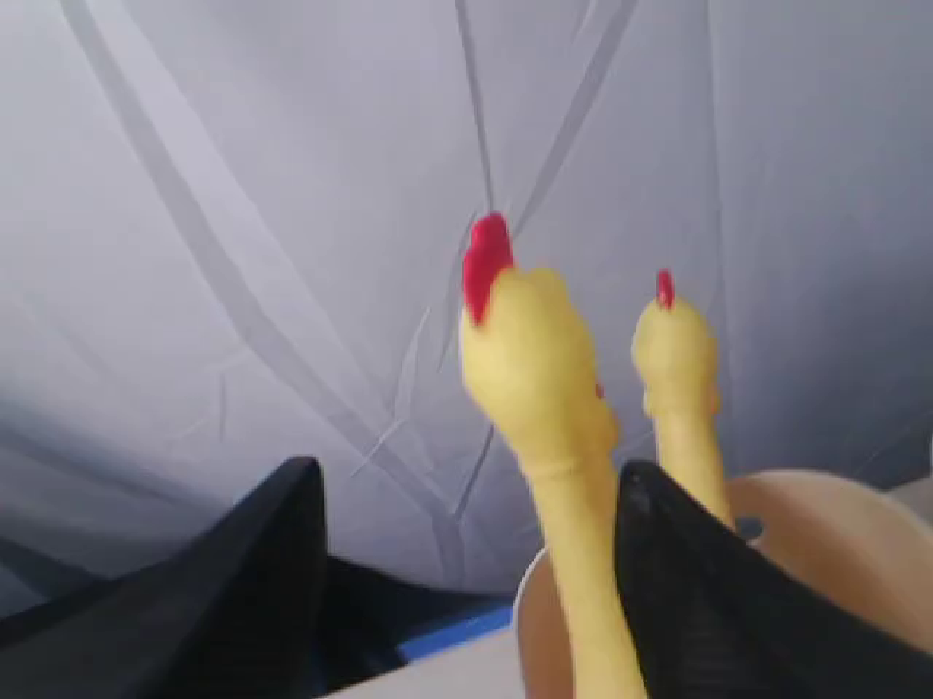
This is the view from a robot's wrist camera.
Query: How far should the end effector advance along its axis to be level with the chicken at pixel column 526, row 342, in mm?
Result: approx. 64 millimeters
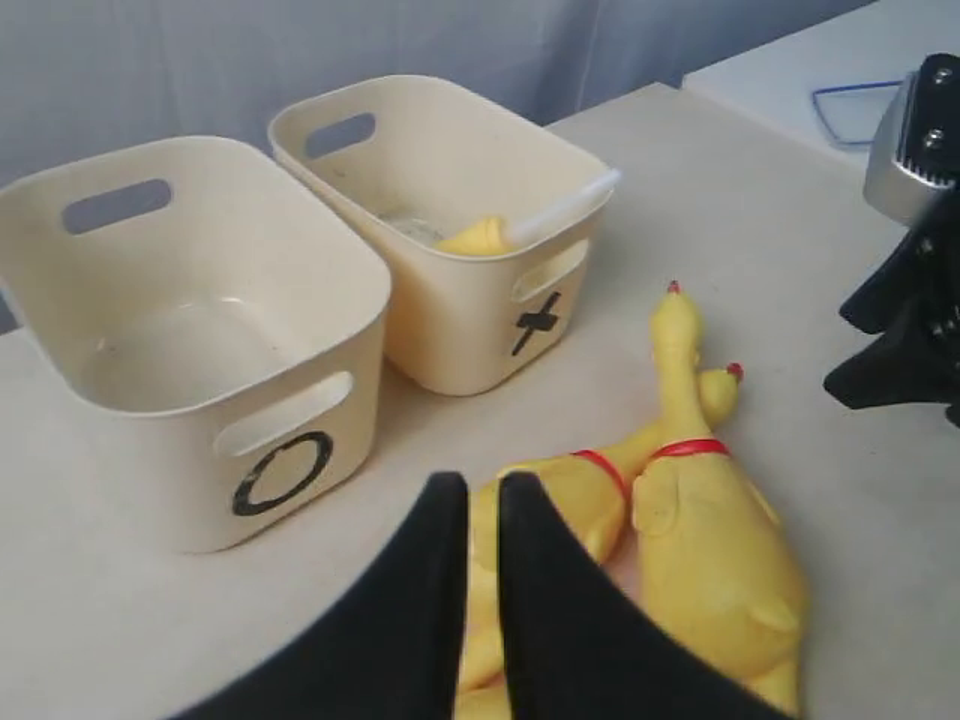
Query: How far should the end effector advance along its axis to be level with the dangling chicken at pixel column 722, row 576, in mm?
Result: approx. 213 millimeters
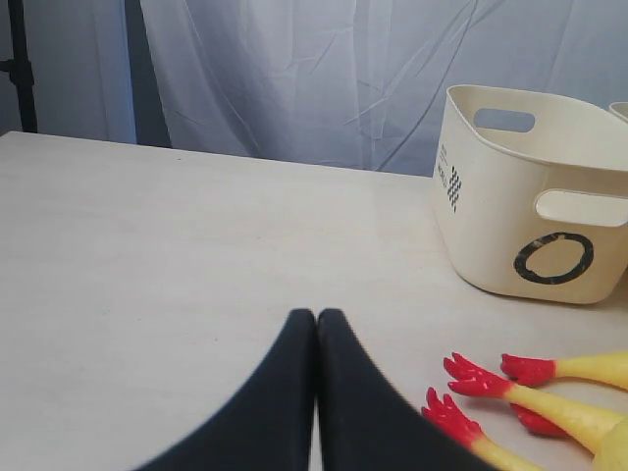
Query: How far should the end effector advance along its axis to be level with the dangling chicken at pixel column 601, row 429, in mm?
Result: approx. 126 millimeters
